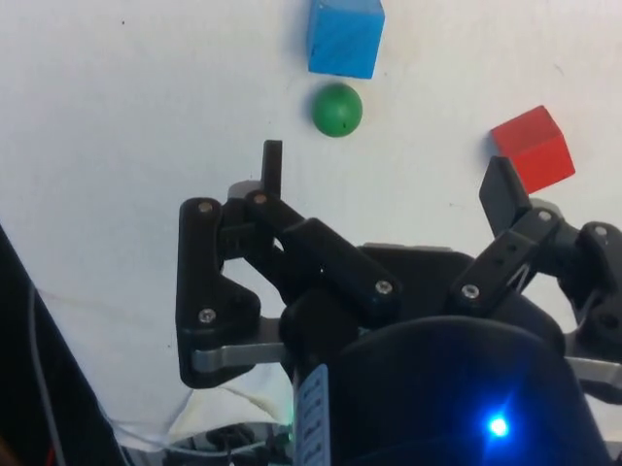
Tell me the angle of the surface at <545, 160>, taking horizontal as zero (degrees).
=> 4°
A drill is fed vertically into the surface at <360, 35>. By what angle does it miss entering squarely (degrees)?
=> 3°
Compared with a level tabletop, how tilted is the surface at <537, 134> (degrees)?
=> 86°
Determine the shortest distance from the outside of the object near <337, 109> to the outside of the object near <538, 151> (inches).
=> 5 in
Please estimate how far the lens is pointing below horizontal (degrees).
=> 49°
